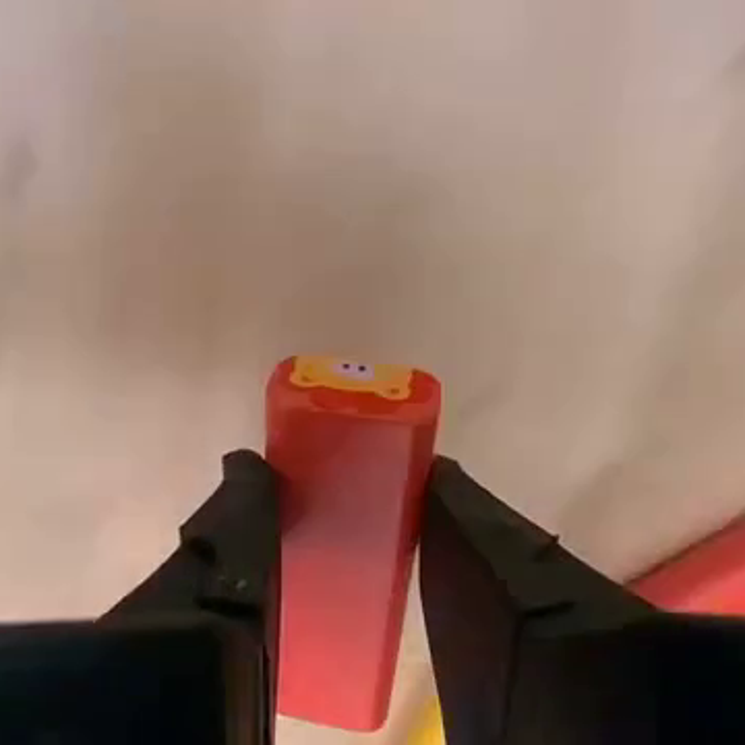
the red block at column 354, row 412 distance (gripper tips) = 2 centimetres
